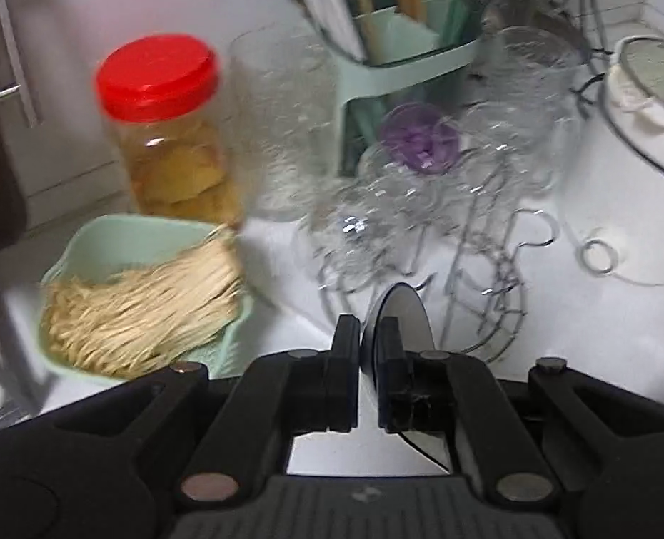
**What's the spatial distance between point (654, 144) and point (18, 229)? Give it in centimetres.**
My estimate is 47 centimetres.

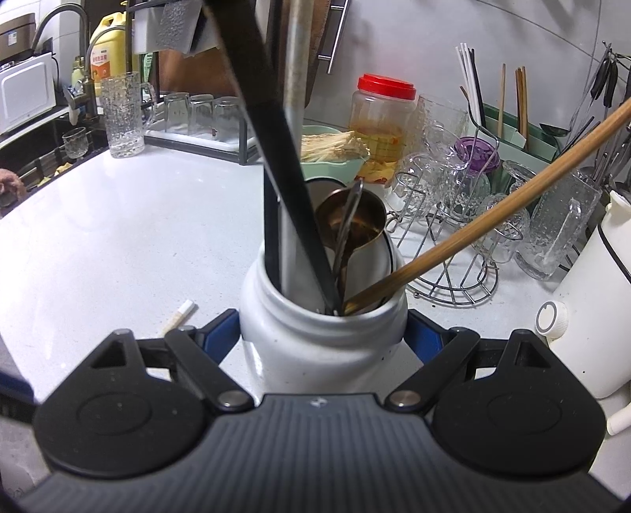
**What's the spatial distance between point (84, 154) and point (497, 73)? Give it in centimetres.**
My estimate is 89 centimetres.

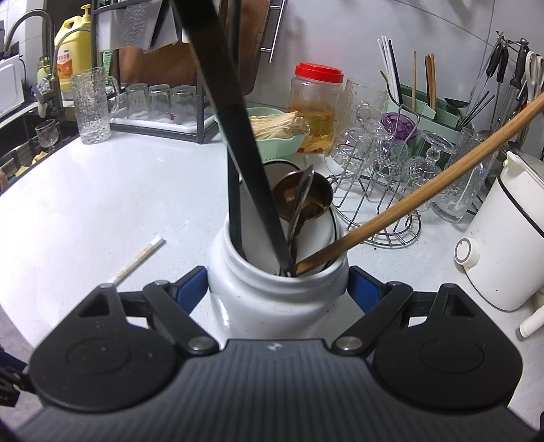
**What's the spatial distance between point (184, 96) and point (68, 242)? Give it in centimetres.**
My estimate is 35 centimetres.

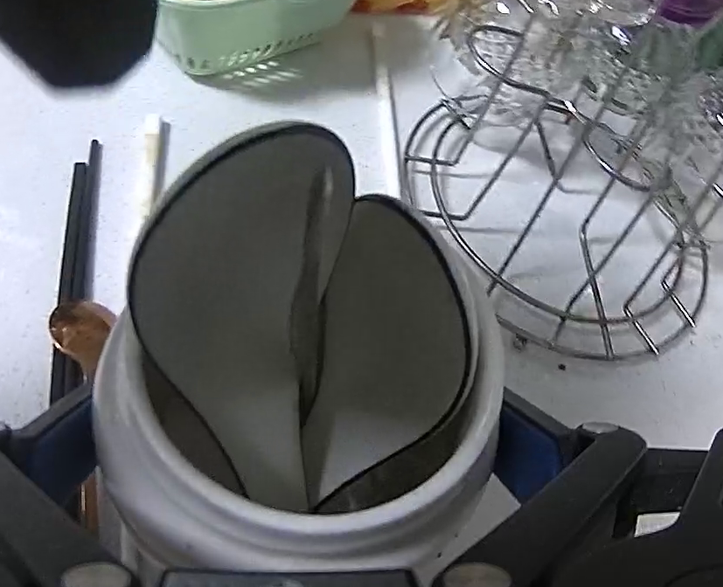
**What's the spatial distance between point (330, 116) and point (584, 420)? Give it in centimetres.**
My estimate is 19 centimetres.

